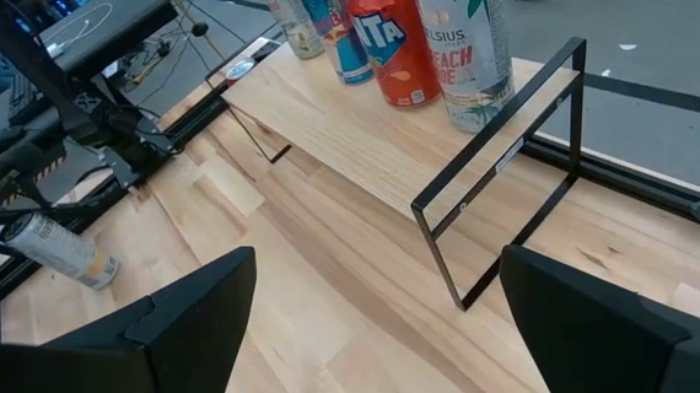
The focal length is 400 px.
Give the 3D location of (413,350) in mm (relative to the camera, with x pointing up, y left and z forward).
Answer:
(-153, -63, 396)

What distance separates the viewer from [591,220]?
1.344ft

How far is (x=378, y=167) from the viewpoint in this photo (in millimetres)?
360

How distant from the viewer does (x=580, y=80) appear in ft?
1.13

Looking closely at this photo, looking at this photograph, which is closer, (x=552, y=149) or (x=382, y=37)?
(x=382, y=37)

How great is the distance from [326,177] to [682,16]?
1.89m

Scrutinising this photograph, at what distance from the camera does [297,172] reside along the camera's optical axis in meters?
0.63

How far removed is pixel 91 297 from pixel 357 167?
0.53 meters

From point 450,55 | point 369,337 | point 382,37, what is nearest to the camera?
point 450,55

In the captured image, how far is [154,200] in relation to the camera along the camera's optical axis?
2.404 feet

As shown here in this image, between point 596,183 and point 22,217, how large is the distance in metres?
0.74

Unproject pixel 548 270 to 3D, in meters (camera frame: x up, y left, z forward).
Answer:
(-0.016, -0.044, 0.088)

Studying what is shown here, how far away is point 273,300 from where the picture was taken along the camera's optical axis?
496 mm

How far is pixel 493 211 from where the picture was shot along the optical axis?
1.500ft

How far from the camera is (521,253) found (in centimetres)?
9.9

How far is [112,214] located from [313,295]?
1.668 feet

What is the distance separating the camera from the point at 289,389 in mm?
419

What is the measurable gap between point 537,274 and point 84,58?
1.22m

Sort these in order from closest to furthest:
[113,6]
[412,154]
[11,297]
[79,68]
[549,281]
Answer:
[549,281]
[412,154]
[11,297]
[79,68]
[113,6]

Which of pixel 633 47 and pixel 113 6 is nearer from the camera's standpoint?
pixel 113 6

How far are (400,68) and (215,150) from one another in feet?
1.66

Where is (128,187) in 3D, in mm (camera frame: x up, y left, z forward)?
(18, 430, 762)

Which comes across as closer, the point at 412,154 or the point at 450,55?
the point at 450,55
